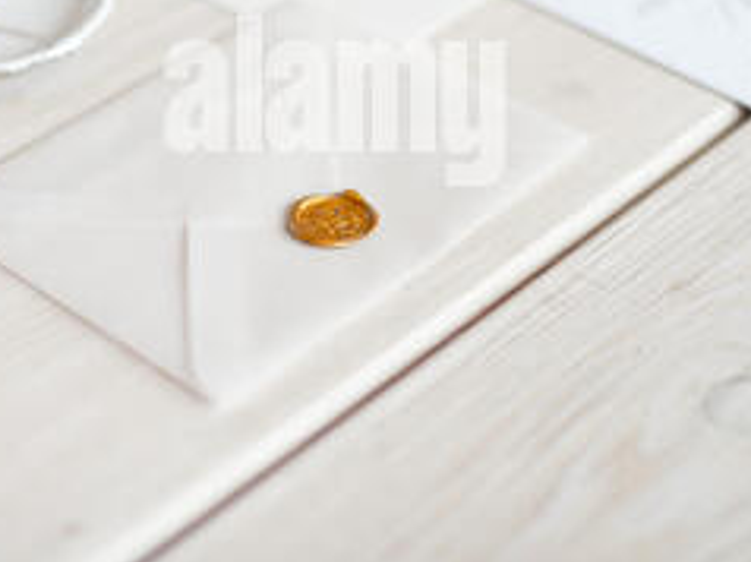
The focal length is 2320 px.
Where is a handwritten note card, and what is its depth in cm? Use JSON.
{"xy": [743, 1], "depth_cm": 72.6}
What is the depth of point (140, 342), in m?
0.59
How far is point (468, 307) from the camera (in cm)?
61.1
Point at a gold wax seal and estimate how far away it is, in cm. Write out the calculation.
Position in the image: (332, 219)
Endpoints: (288, 222), (380, 219)
Span in the image = √((380 − 288)² + (222 − 219)²) = 92 px
Physical span ≈ 2.5 cm
Depth = focal length × physical span ÷ span in the image = 2320 × 2.5 ÷ 92 = 63.0 cm
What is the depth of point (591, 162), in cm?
65.5
